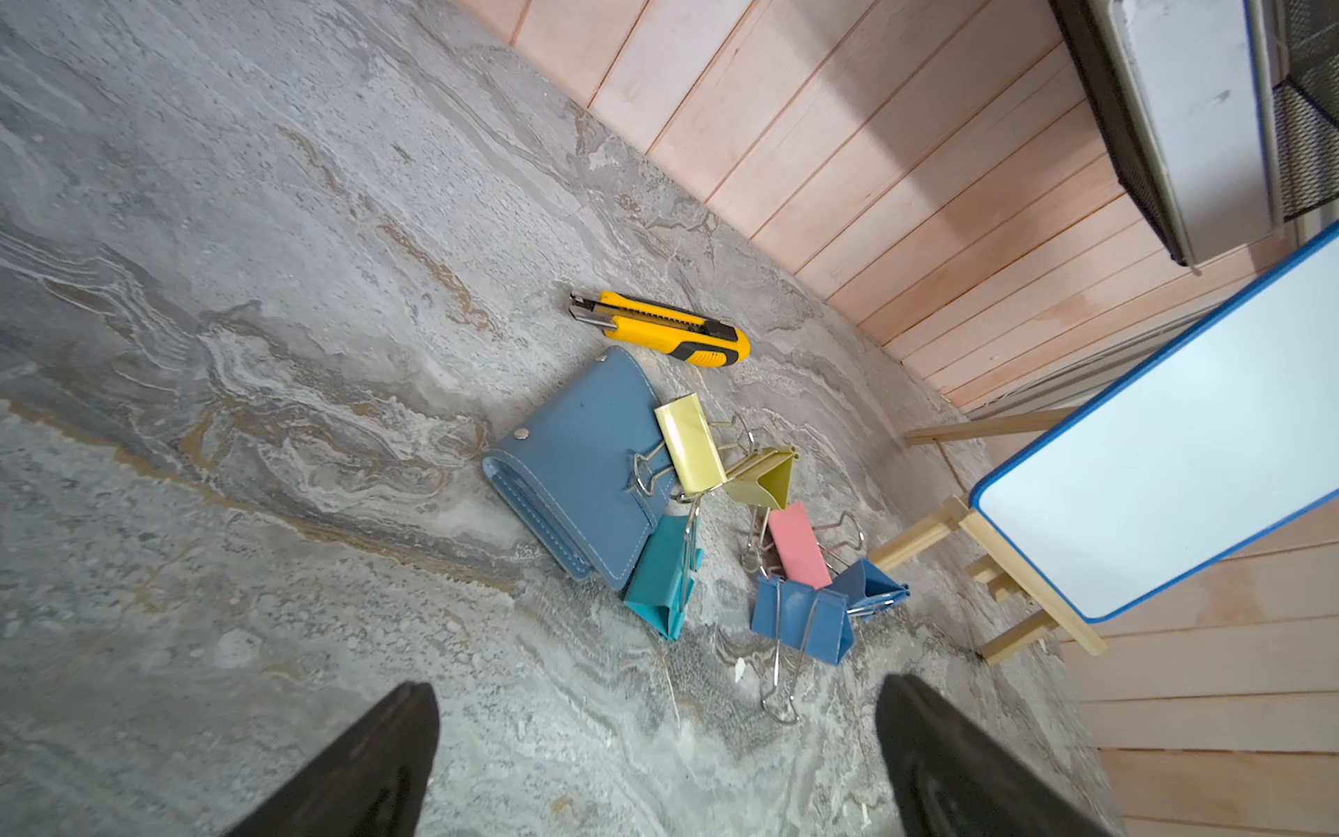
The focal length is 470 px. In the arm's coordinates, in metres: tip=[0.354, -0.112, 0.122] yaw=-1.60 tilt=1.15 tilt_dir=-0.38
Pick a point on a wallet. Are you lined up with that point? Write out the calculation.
Wallet: pixel (560, 466)
Spot straight below the gripper: (471, 715)
Offset right in the picture ≈ 0.011 m
Offset up in the picture ≈ 0.087 m
Picture right, in the arm's axes = (cos(yaw), sin(yaw)) = (cos(-1.60), sin(-1.60)) = (-0.029, -1.000)
Picture up, in the arm's axes = (-sin(yaw), cos(yaw)) = (1.000, -0.029)
Move = offset right · picture right + offset up · picture up = 0.011 · (-0.029, -1.000) + 0.087 · (1.000, -0.029) = (0.087, -0.014) m
Goal = tip + move = (0.354, -0.112) + (0.087, -0.014) = (0.441, -0.126) m
Distance to move = √(0.087² + (-0.014)²) = 0.088 m
Lined up (within 0.02 m)? 0.088 ≥ 0.02, so no
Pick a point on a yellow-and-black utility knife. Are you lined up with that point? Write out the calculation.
Yellow-and-black utility knife: pixel (694, 338)
Spot straight below the gripper: (471, 715)
Offset right in the picture ≈ 0.098 m
Offset up in the picture ≈ 0.206 m
Picture right, in the arm's axes = (cos(yaw), sin(yaw)) = (cos(-1.60), sin(-1.60)) = (-0.029, -1.000)
Picture up, in the arm's axes = (-sin(yaw), cos(yaw)) = (1.000, -0.029)
Move = offset right · picture right + offset up · picture up = 0.098 · (-0.029, -1.000) + 0.206 · (1.000, -0.029) = (0.203, -0.104) m
Goal = tip + move = (0.354, -0.112) + (0.203, -0.104) = (0.557, -0.216) m
Distance to move = √(0.203² + (-0.104)²) = 0.228 m
Lined up (within 0.02 m)? 0.228 ≥ 0.02, so no
